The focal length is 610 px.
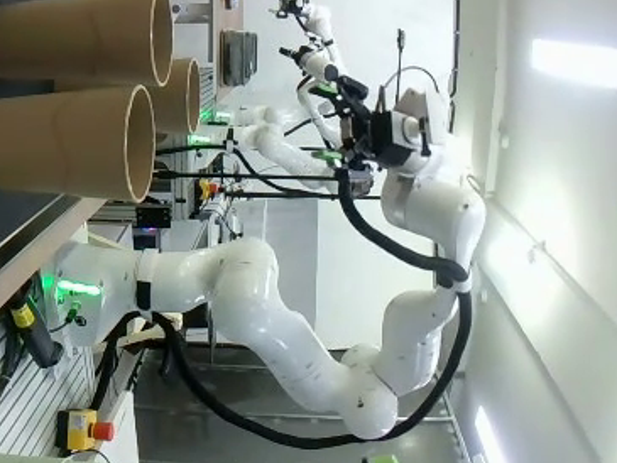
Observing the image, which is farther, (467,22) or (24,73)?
(467,22)

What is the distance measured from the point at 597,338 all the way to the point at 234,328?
239.1 centimetres

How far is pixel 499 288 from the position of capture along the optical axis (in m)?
3.87

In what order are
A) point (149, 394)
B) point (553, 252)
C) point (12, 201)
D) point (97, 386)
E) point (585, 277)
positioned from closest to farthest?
point (12, 201), point (97, 386), point (585, 277), point (553, 252), point (149, 394)

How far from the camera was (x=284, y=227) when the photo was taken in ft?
12.09

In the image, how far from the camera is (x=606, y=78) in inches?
114.32

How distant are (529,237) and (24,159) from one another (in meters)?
3.59

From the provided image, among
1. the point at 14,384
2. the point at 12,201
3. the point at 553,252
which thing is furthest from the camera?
the point at 553,252

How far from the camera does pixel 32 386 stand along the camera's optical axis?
933 millimetres

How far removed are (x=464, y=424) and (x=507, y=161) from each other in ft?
5.87

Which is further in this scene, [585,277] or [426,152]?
[585,277]

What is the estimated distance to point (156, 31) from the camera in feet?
1.48

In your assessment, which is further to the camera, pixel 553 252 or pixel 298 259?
pixel 298 259

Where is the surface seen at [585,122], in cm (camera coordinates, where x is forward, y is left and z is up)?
(310.3, -152.7, 59.3)

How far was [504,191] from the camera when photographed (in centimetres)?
409.4

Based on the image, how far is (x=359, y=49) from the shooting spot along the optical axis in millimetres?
4246

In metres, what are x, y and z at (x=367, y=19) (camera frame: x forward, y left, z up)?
(4.165, -0.450, 1.489)

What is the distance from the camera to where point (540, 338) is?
3340 millimetres

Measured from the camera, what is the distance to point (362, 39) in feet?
13.83

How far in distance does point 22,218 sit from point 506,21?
14.139ft

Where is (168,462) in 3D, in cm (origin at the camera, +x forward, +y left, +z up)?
(333.3, 79.0, -134.9)

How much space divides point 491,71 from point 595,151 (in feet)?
5.37

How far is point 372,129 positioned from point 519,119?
341.1 centimetres
